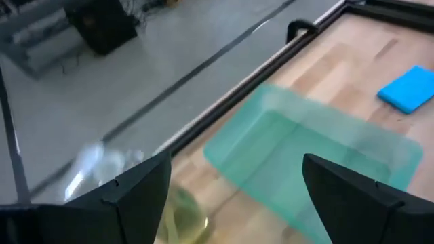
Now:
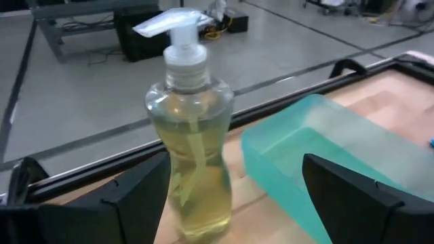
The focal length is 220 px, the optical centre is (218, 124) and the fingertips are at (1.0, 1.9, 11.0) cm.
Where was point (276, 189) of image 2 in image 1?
[248, 181]
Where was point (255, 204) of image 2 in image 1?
[232, 199]
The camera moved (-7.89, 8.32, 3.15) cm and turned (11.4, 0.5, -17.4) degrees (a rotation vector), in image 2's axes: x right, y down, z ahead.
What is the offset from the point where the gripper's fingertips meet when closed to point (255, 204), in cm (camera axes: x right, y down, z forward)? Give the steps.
In image 1: (232, 199)
Lens distortion: small
Corrected for the turn = (232, 199) rotated by (-11.4, -0.5, 17.4) degrees = (199, 252)
Shift in x = 199 - 255 = -56 px
Pixels from centre = 199 - 218 = -19 px
Depth = (focal length * move right - pixels from centre * move ahead) / shift = (220 * (-7.89) - (-19) * 3.15) / (-56) = (-1735.8 - (-59.85)) / (-56) = -1675.95 / (-56) = 29.9 cm
Right of the camera = (x - centre x) * depth / focal length = (255 - 218) * 29.9 / 220 = 5.0 cm
Down from the camera = (y - centre y) * depth / focal length = (204 - 124) * 29.9 / 220 = 10.9 cm
Offset = (right, down, depth) - fingertips = (5.0, 10.9, 29.9) - (1.0, 1.9, 11.0) = (4.0, 9.0, 18.9) cm
Between the fingers? no
